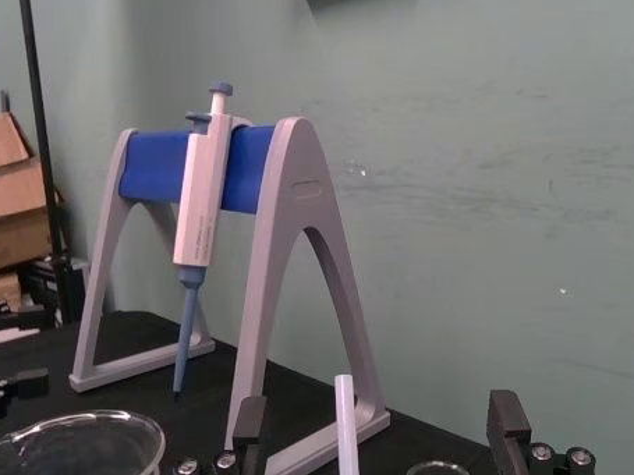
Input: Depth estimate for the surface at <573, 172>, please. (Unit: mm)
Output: 608
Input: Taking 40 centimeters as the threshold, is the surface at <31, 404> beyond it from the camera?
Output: Yep.
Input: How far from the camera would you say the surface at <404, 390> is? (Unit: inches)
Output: 33.7
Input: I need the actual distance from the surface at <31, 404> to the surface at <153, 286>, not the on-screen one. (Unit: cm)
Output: 96.2
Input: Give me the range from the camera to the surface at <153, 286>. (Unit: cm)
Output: 152.0
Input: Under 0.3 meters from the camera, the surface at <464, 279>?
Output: Nope.
